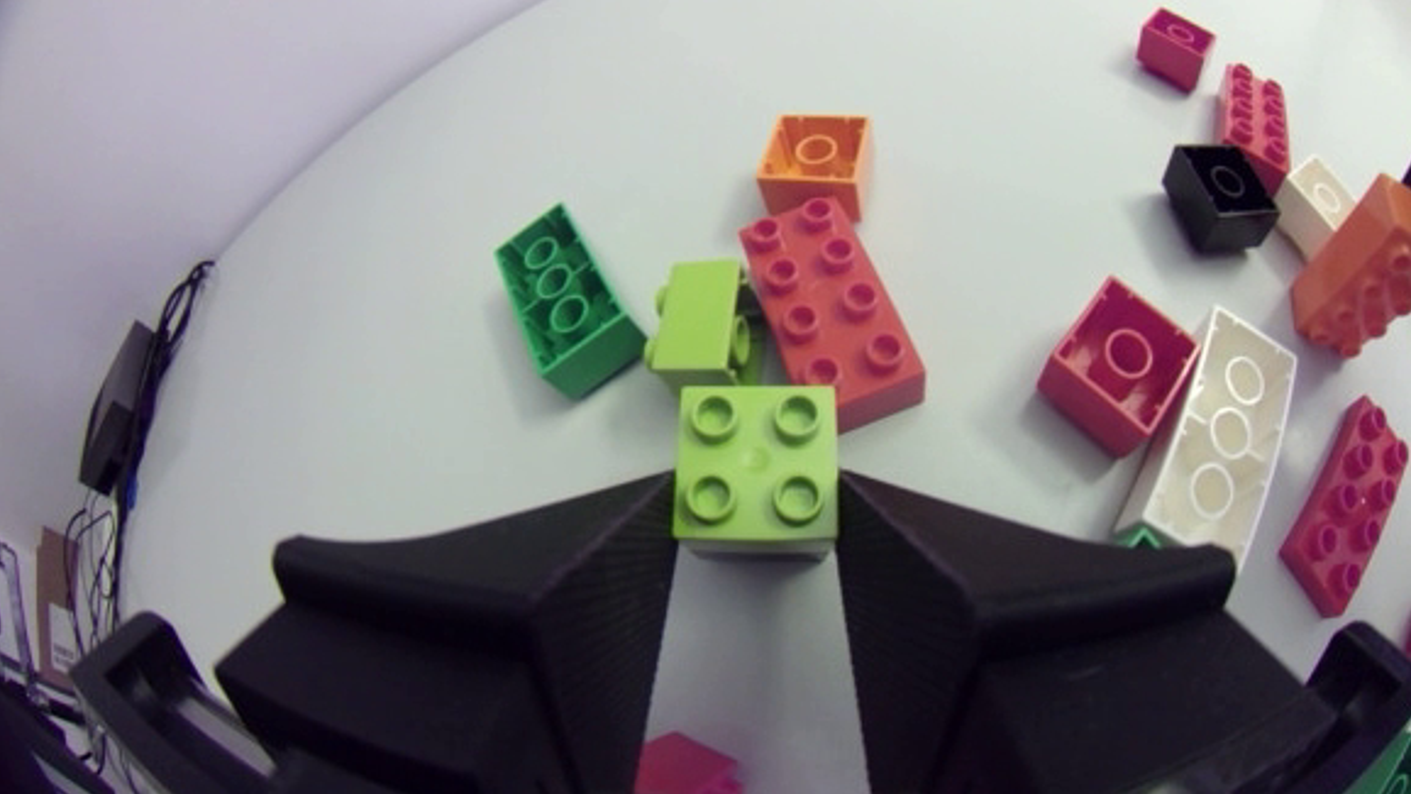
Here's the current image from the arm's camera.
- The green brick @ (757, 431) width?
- roughly 3.2 centimetres
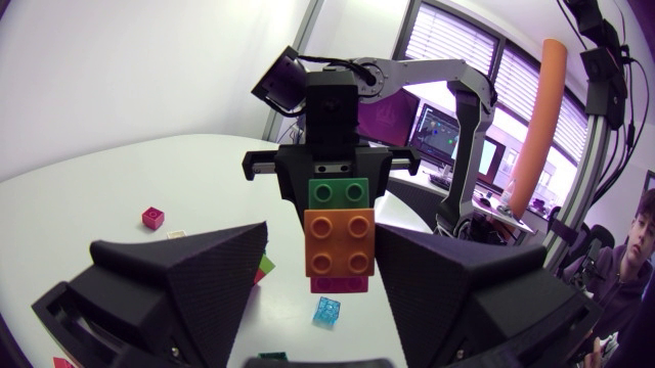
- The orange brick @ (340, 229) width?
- roughly 3.2 centimetres
